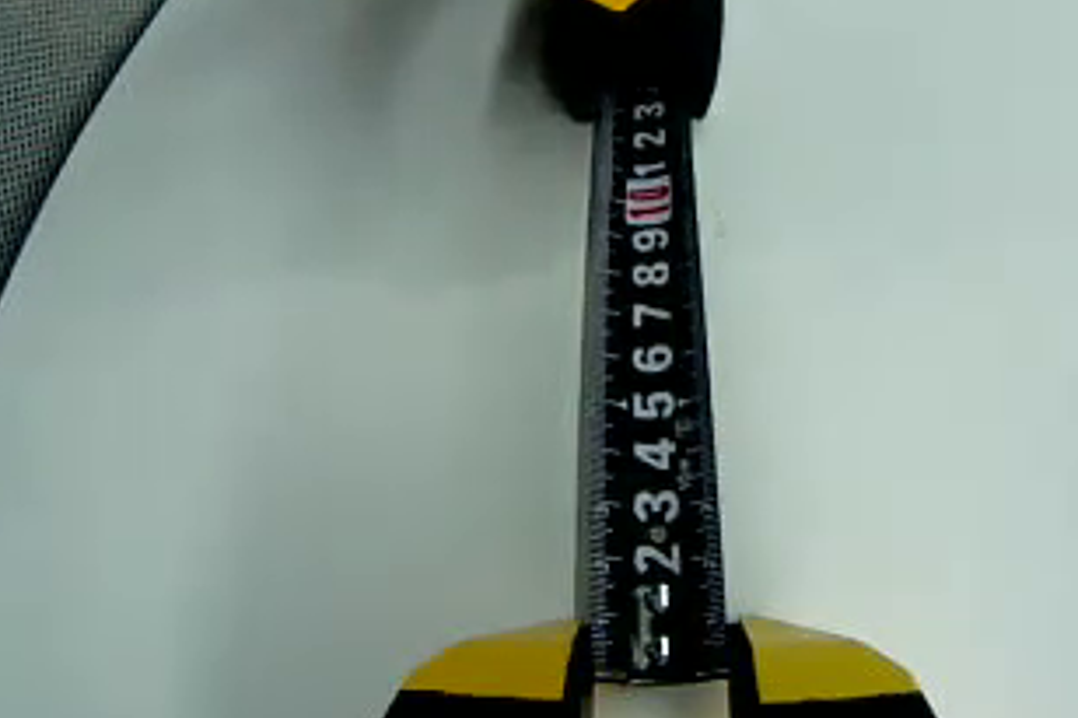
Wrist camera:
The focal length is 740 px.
<question>How far is the tape measure located at (656, 604) from me, looking through this camera in metres? Number only.</question>
<answer>0.115</answer>
<question>will need to grip the tape measure located at (656, 604), how wide is it
In metres, please. Number only.</question>
<answer>0.023</answer>
